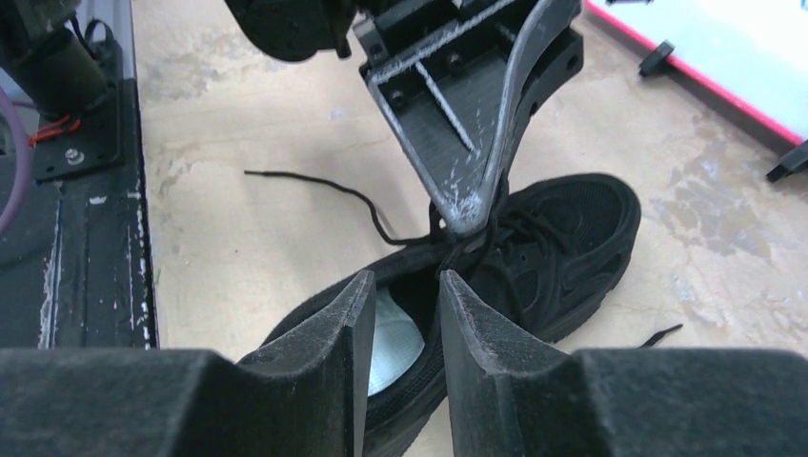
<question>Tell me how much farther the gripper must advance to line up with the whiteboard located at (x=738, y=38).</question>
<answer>28.3 cm</answer>
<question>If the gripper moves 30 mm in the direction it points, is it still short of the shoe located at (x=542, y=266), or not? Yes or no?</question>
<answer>yes</answer>
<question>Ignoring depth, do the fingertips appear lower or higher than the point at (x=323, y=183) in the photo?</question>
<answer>lower</answer>
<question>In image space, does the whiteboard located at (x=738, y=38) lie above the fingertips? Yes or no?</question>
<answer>yes</answer>
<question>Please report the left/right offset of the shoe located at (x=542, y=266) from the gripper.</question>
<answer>7.1 cm right</answer>
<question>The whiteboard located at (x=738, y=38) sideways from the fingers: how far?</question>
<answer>29.4 cm right</answer>
